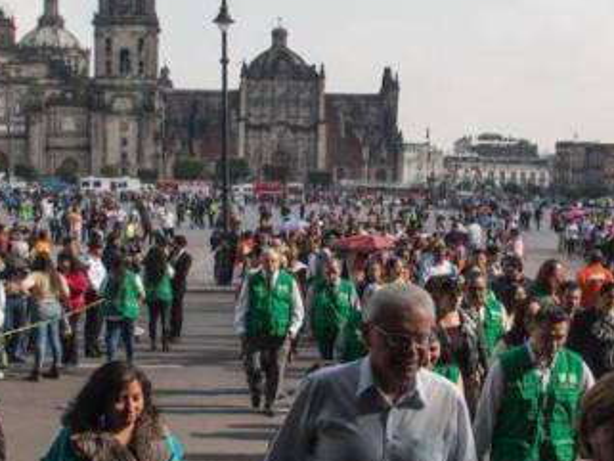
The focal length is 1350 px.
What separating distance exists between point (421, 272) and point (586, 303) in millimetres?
4335

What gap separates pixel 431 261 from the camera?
53.5 ft

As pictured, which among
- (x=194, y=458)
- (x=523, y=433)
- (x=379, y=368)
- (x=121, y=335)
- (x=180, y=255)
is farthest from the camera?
(x=180, y=255)

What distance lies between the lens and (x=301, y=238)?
72.1 ft

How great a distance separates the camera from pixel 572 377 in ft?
20.0

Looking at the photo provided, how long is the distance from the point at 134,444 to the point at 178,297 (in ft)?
43.7

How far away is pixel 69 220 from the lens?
1232 inches

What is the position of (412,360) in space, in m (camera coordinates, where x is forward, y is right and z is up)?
(4.13, 0.32, -0.40)

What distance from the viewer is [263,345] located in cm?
1195

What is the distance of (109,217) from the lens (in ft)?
142

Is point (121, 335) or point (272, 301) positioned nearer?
point (272, 301)

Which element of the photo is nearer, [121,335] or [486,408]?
[486,408]

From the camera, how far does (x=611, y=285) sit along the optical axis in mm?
8685

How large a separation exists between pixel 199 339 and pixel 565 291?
9.63 metres

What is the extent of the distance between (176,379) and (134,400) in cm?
1002

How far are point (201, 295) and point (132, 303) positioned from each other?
11532 millimetres

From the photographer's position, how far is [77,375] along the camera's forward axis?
15.0m

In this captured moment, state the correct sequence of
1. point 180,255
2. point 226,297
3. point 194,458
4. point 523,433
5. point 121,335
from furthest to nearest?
1. point 226,297
2. point 180,255
3. point 121,335
4. point 194,458
5. point 523,433

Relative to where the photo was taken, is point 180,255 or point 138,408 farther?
point 180,255

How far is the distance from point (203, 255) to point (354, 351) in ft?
96.8

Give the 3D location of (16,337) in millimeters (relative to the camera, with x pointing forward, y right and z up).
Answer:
(16014, -3437, -1267)

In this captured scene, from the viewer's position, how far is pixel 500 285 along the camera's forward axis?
40.0 ft

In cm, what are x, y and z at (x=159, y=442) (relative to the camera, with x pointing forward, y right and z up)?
(495, -54, -78)
